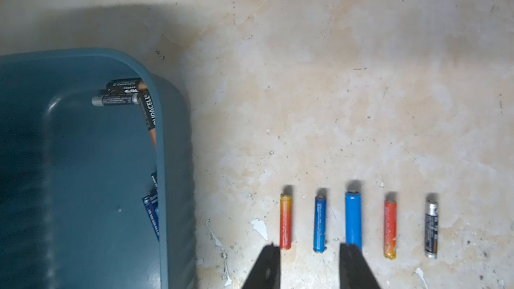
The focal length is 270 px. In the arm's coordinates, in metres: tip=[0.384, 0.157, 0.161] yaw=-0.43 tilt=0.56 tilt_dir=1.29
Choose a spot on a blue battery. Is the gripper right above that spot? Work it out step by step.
Blue battery: at (320, 204)
Spot straight below the gripper: (313, 183)
Error right in the picture ≈ 0.007 m
Error up in the picture ≈ -0.015 m
Picture right, in the arm's axes = (cos(yaw), sin(yaw)) = (cos(-0.43), sin(-0.43)) = (0.909, -0.417)
Picture up, in the arm's axes = (-sin(yaw), cos(yaw)) = (0.417, 0.909)
Move = error right × picture right + error up × picture up = 0.007 × (0.909, -0.417) + (-0.015) × (0.417, 0.909) = (0.000, -0.017) m
Goal = tip + move = (0.384, 0.157) + (0.000, -0.017) = (0.384, 0.140) m
Length of the move = √(0.000² + (-0.017)²) = 0.017 m
Lined up (within 0.02 m)? 0.017 < 0.02, so yes
